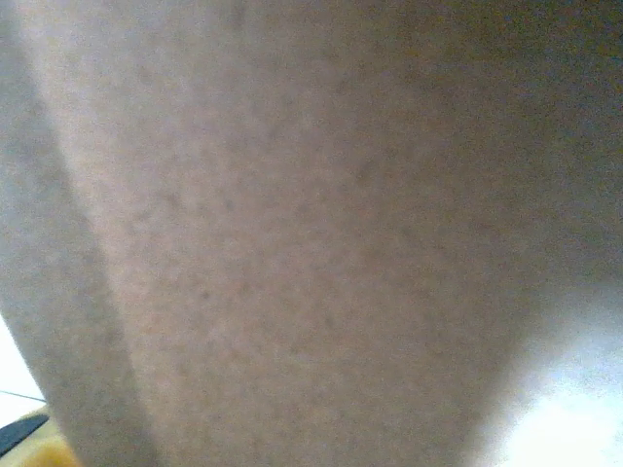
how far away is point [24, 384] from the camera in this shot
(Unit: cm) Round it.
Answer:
38
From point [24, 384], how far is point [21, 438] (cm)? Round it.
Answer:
42
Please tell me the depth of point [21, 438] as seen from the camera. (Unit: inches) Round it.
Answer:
2
